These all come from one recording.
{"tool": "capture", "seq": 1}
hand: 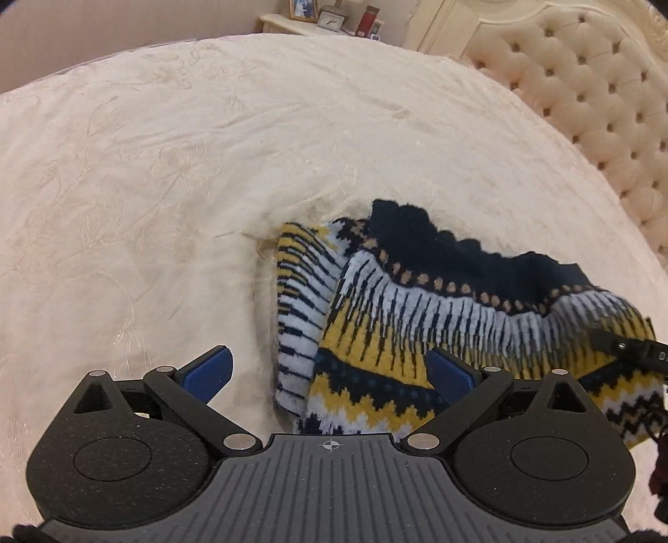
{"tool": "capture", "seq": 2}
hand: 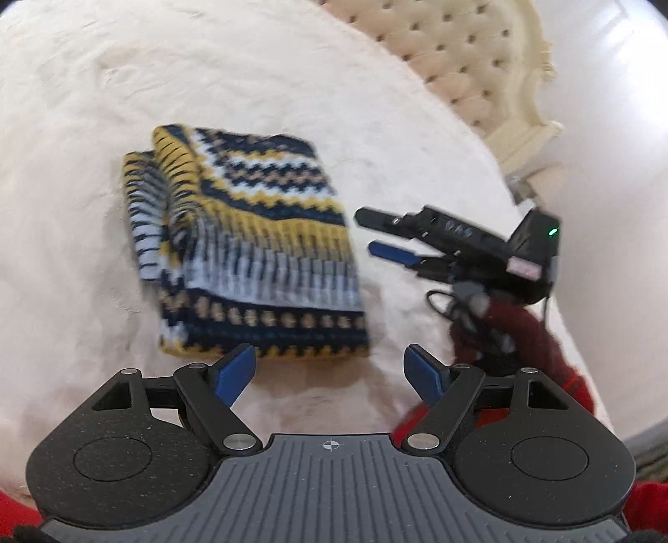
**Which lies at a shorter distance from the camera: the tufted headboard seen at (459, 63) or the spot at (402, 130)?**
The spot at (402, 130)

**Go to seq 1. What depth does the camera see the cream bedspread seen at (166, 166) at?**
Roughly 9.4 in

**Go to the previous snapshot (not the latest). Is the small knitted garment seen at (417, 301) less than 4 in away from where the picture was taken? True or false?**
False

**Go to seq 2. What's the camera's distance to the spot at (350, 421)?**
Roughly 10.5 in

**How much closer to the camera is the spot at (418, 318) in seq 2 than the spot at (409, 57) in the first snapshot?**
10.9 in

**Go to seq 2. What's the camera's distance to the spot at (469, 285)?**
Roughly 10.0 in

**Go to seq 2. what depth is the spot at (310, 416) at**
Roughly 9.7 in

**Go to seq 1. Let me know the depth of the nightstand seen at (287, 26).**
Roughly 34.9 in

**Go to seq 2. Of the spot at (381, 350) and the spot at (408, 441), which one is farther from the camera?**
The spot at (381, 350)

